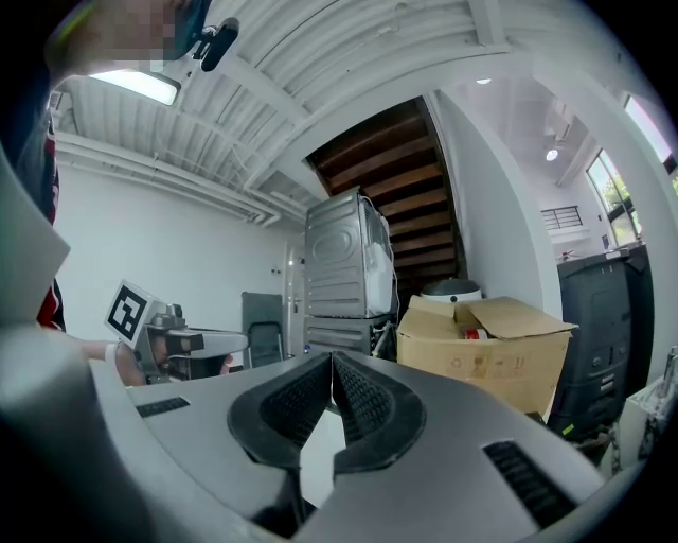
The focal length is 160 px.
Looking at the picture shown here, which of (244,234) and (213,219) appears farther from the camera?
(244,234)

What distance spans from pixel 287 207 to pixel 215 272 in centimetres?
131.5

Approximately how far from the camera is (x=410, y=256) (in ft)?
7.27

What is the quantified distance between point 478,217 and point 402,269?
1437mm

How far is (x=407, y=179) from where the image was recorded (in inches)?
57.70

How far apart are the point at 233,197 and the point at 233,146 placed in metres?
0.64

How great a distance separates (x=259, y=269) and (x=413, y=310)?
224.1cm

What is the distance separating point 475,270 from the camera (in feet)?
4.89

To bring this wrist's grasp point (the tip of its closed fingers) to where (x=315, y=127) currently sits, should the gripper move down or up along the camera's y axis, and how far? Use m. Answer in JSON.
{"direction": "up", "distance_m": 1.283}

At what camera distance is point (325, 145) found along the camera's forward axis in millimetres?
1529

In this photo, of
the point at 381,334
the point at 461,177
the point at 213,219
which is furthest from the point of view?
the point at 213,219

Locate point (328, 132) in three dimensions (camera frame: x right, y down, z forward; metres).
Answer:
(-0.087, -1.226, 1.149)

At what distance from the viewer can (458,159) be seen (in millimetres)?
1100

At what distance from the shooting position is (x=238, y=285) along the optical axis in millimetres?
2039

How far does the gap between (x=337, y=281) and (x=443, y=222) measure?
1.52 meters

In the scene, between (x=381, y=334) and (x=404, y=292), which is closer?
(x=381, y=334)

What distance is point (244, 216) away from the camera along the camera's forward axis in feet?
7.05

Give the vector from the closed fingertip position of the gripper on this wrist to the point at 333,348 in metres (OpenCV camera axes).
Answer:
(-0.028, 0.422, 0.822)

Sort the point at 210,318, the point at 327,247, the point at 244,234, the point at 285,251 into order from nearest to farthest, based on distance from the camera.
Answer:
the point at 327,247 < the point at 210,318 < the point at 244,234 < the point at 285,251

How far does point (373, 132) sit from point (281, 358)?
297.8 cm

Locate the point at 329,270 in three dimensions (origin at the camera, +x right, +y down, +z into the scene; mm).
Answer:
(-57, -1, 1024)

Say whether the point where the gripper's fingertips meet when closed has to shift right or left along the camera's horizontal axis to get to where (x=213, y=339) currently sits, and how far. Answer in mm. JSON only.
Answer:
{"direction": "left", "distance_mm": 152}

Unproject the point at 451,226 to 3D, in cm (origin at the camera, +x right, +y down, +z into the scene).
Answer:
(132.7, -52.6, 161.8)

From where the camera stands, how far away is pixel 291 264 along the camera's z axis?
9.336 ft

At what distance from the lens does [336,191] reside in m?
1.78

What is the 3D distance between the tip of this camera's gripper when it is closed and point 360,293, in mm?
795

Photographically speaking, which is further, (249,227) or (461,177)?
(249,227)
